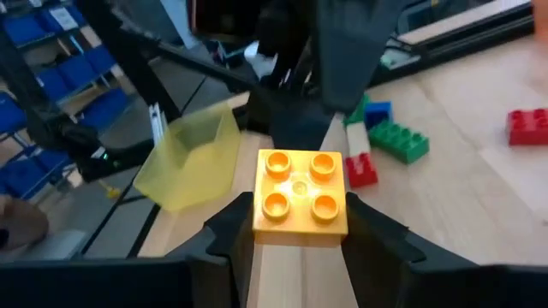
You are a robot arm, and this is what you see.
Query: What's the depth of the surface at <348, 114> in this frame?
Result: 10 centimetres
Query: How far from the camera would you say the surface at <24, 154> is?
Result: 285 centimetres
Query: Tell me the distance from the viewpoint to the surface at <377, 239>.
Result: 7 centimetres
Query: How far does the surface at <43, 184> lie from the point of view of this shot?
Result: 286 centimetres
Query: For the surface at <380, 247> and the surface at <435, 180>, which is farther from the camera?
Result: The surface at <435, 180>
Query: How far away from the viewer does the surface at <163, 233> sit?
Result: 38 centimetres
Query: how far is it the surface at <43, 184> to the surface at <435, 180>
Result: 366 centimetres
